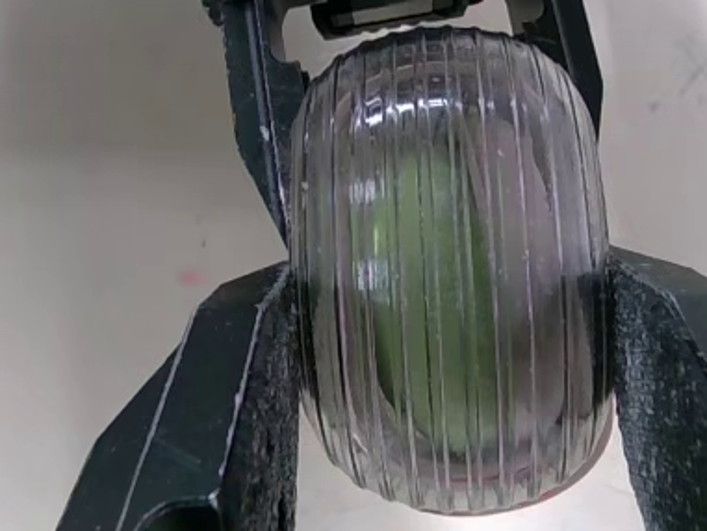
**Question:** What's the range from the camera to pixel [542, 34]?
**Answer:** 0.130m.

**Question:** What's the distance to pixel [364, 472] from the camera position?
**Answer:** 0.097m.

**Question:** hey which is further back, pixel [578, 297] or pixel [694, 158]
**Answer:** Pixel [694, 158].

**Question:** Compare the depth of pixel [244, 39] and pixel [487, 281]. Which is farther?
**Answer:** Pixel [244, 39].

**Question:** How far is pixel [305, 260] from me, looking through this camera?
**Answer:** 0.102m.

